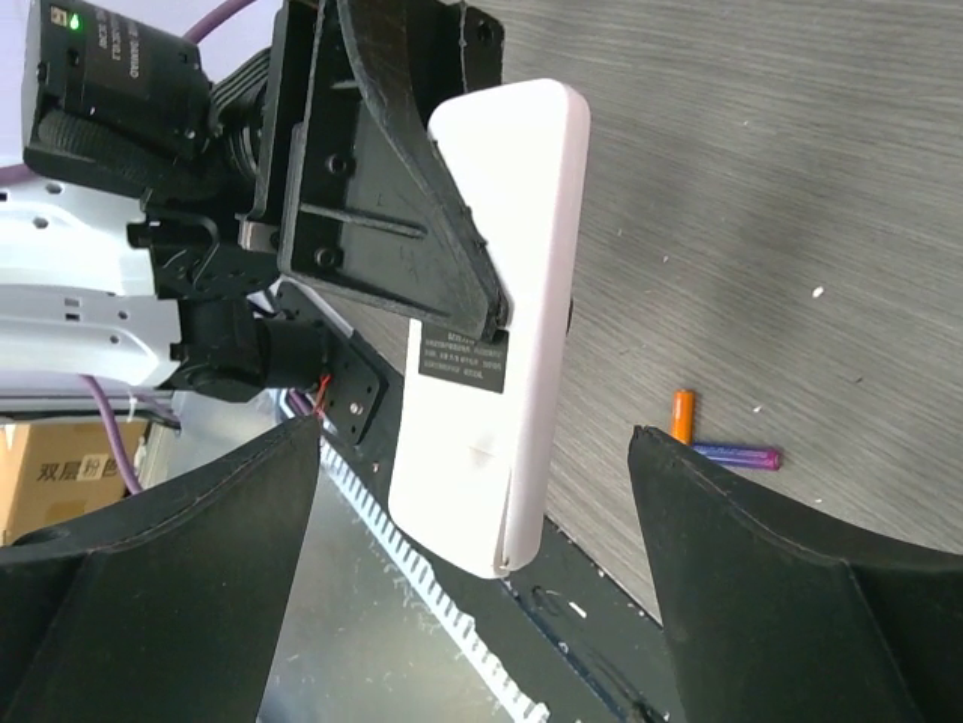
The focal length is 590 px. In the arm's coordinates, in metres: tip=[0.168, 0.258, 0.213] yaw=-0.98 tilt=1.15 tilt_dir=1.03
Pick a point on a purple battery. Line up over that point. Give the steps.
Purple battery: at (730, 452)
Spot straight below the gripper: (498, 432)
Offset right in the picture: about -0.008 m, ignoring height (the point only appears right of the landing spot because of the viewpoint)
Offset up in the picture: about -0.012 m
Picture right, in the arm's axes = (cos(yaw), sin(yaw)) = (cos(-0.98), sin(-0.98)) = (0.557, -0.830)
Picture up, in the arm's axes = (-sin(yaw), cos(yaw)) = (0.830, 0.557)
Move = offset right * picture right + offset up * picture up = -0.008 * (0.557, -0.830) + (-0.012) * (0.830, 0.557) = (-0.014, 0.000) m
New position = tip + move = (0.168, 0.258) + (-0.014, 0.000) = (0.154, 0.258) m
Length of the move = sqrt((-0.014)^2 + 0.000^2) = 0.014 m
Lined up to begin with (within 0.02 m)? 0.014 < 0.02, so yes
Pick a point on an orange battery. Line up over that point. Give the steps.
Orange battery: at (683, 405)
Spot straight below the gripper: (498, 432)
Offset right in the picture: about -0.031 m, ignoring height (the point only appears right of the landing spot because of the viewpoint)
Offset up in the picture: about 0.011 m
Picture right, in the arm's axes = (cos(yaw), sin(yaw)) = (cos(-0.98), sin(-0.98)) = (0.557, -0.830)
Picture up, in the arm's axes = (-sin(yaw), cos(yaw)) = (0.830, 0.557)
Move = offset right * picture right + offset up * picture up = -0.031 * (0.557, -0.830) + 0.011 * (0.830, 0.557) = (-0.008, 0.032) m
New position = tip + move = (0.168, 0.258) + (-0.008, 0.032) = (0.160, 0.290) m
Length of the move = sqrt((-0.008)^2 + 0.032^2) = 0.033 m
Lined up to begin with (within 0.02 m)? 0.033 >= 0.02, so no
